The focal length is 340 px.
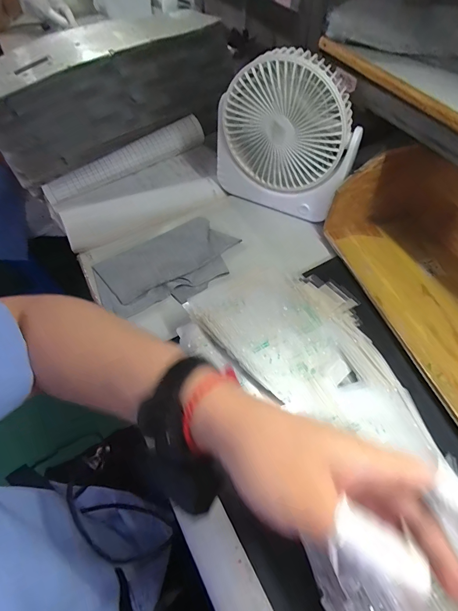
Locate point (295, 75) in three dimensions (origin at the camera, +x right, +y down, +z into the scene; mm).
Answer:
(76, -263, 392)

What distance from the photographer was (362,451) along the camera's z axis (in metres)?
0.193

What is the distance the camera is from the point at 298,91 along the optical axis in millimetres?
403

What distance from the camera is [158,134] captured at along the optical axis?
0.610 metres

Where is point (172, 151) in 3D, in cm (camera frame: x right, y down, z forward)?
(-10.3, -28.1, 62.7)

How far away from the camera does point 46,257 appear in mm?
1124

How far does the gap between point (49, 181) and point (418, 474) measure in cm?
59.6

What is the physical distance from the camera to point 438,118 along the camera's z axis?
33.3 centimetres

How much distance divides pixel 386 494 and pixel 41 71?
0.610 metres

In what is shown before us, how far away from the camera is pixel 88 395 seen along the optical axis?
11.76 inches

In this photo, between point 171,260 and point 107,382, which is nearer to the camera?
point 107,382

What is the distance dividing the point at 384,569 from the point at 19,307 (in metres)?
0.312

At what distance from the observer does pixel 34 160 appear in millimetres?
539

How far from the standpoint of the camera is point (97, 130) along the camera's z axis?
582 mm

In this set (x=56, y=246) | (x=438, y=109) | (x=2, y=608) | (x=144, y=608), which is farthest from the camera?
(x=56, y=246)

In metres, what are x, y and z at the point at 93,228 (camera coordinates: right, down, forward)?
(-0.195, -0.112, 0.494)

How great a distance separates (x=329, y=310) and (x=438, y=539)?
22.8cm

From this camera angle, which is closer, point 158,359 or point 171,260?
point 158,359

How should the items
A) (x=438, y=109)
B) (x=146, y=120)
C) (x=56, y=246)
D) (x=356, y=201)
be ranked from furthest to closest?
1. (x=56, y=246)
2. (x=146, y=120)
3. (x=356, y=201)
4. (x=438, y=109)

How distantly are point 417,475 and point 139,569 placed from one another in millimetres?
365

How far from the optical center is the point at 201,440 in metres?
0.220

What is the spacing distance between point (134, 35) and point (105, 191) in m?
0.250

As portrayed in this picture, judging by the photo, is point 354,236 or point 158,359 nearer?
point 158,359
